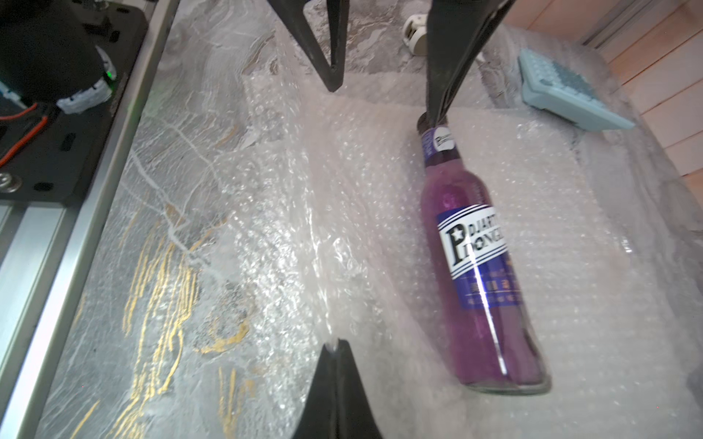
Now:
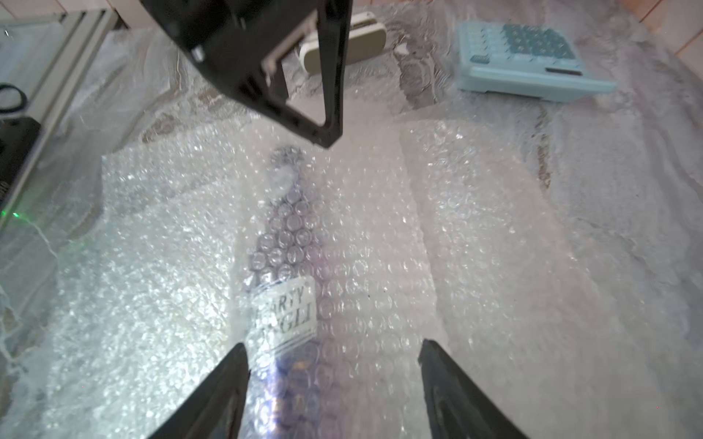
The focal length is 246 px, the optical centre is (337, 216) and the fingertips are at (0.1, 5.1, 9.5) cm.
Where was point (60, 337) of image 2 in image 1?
[239, 238]
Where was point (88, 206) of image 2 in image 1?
[229, 121]
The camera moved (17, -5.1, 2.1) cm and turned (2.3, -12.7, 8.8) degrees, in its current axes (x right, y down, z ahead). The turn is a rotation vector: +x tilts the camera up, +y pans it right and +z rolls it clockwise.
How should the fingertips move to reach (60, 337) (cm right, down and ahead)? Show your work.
Match in image 1: (239, 238)
Lens distortion: small
Without the rotation = (239, 238) rotated by (-2.3, 12.7, -8.8) degrees = (302, 256)
Shift in x = 302 - 60 = 242 px
Pixels from centre = 302 - 337 = -35 px
Depth = (focal length × move right - pixels from centre × move ahead) / shift = (246 × 17 - (-35) × 2.1) / 242 = (4182 - (-73.5)) / 242 = 4255.5 / 242 = 17.6 cm
Right of the camera ≈ -19.9 cm
Down from the camera ≈ 8.2 cm
From the fingertips = (right, down, depth) - fingertips = (-19.9, 8.2, 17.6) - (0.1, 5.1, 9.5) = (-20.0, 3.1, 8.1) cm
Between the fingers? no
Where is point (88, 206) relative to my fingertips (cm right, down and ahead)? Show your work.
Match in image 1: (229, 121)
Lens distortion: small
Without the rotation = (229, 121) rotated by (-2.3, 12.7, -8.8) degrees = (279, 151)
Shift in x = 279 - 88 = 191 px
Pixels from centre = 279 - 337 = -58 px
Depth = (focal length × move right - pixels from centre × move ahead) / shift = (246 × 17 - (-58) × 2.1) / 191 = (4182 - (-121.8)) / 191 = 4303.8 / 191 = 22.5 cm
Right of the camera = (x - centre x) × depth / focal length = (88 - 337) × 22.5 / 246 = -22.8 cm
Down from the camera = (y - centre y) × depth / focal length = (206 - 216) × 22.5 / 246 = -0.9 cm
From the fingertips = (right, down, depth) - fingertips = (-22.8, -0.9, 22.5) - (0.1, 5.1, 9.5) = (-22.9, -6.0, 13.0) cm
Between the fingers? no
